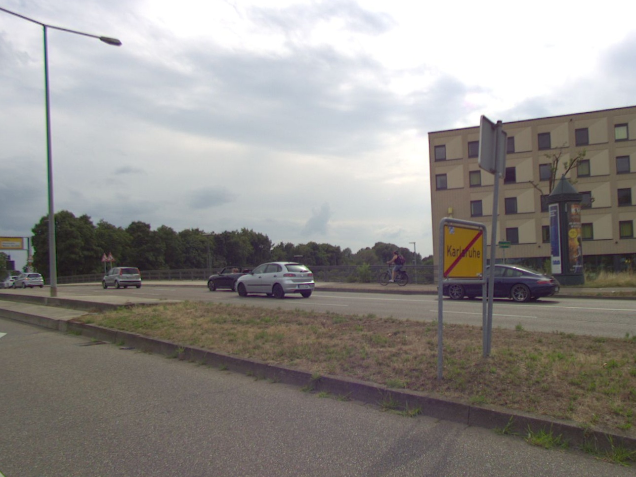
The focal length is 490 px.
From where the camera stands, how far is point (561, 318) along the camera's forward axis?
11.5 m

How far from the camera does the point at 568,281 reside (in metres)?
15.6

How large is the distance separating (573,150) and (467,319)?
38.0 m

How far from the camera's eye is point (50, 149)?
63.4ft

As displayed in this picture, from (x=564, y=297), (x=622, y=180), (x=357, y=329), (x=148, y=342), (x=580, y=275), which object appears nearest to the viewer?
(x=357, y=329)

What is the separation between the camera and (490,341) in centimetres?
687

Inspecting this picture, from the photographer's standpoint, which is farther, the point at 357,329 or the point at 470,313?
the point at 470,313

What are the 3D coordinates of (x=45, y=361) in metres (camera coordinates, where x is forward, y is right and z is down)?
(8.94, -4.76, 2.10)

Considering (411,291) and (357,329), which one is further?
(411,291)

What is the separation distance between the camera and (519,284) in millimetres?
16273

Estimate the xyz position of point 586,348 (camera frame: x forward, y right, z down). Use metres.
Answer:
(6.04, 3.45, 1.37)

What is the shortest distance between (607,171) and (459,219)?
1326 cm

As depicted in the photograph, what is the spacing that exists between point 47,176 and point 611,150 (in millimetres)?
42279

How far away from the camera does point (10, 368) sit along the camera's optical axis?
8.12 metres

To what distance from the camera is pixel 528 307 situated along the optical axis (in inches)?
609

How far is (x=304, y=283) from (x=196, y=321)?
24.9 ft

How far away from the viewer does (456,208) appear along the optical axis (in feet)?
153

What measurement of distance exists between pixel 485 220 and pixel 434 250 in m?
5.48

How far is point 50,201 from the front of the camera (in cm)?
1922

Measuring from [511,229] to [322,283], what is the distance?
31.0 m

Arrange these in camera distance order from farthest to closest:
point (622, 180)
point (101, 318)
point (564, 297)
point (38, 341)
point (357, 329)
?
point (622, 180), point (564, 297), point (101, 318), point (38, 341), point (357, 329)

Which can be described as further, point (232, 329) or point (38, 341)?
point (38, 341)

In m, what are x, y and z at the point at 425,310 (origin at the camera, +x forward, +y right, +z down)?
(14.63, 3.26, 2.10)
